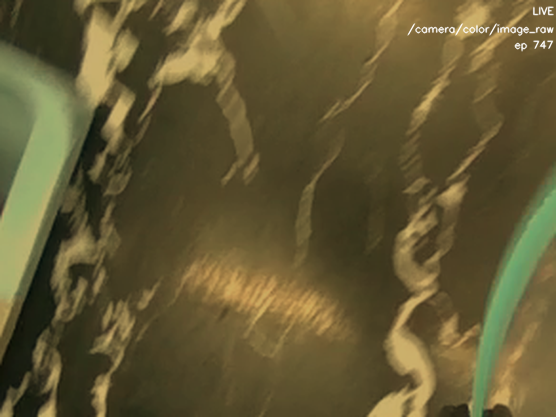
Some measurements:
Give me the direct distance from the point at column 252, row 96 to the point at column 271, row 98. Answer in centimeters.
0.7 cm.

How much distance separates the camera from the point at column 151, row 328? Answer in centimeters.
35.1 cm.

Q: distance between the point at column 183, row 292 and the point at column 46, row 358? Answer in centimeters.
6.0 cm.

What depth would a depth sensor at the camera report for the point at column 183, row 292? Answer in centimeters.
34.8 cm.

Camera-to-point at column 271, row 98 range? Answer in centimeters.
33.5 cm.

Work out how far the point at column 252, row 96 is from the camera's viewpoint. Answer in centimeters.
33.6 cm.

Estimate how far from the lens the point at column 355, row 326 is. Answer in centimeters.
34.5 cm.

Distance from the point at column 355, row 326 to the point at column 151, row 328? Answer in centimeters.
8.1 cm.

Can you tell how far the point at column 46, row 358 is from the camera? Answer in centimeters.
35.5 cm.

